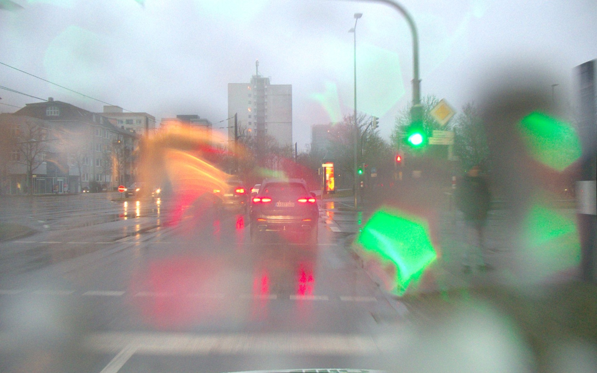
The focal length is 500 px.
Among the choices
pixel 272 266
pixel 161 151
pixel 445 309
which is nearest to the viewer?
pixel 445 309

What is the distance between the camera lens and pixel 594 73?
6329mm

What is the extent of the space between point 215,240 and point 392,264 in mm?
4709

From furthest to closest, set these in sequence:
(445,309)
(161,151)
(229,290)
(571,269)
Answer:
(161,151) → (571,269) → (229,290) → (445,309)

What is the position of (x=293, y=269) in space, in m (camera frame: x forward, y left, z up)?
(12.52, 0.25, -2.05)

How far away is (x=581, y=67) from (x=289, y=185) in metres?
7.56

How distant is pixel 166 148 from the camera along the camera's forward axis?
193ft

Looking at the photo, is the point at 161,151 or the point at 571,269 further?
the point at 161,151

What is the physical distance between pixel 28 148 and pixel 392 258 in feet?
249

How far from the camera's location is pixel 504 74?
1043 centimetres

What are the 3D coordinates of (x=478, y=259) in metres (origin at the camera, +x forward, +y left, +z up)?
(9.07, -3.15, -1.31)

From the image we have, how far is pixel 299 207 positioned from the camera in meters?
12.7

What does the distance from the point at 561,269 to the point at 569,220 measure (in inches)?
463

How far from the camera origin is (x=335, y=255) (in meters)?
12.7

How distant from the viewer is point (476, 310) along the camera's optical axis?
18.0 feet

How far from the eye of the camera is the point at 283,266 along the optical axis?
493 inches

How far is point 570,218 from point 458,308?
1609 centimetres

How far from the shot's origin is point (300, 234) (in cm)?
1268

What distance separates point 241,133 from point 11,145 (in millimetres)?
37173

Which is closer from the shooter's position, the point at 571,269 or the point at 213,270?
the point at 571,269

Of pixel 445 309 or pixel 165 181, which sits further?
pixel 165 181

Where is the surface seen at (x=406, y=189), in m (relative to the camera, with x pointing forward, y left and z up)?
(10.91, -2.25, -0.12)

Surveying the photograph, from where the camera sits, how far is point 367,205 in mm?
11020
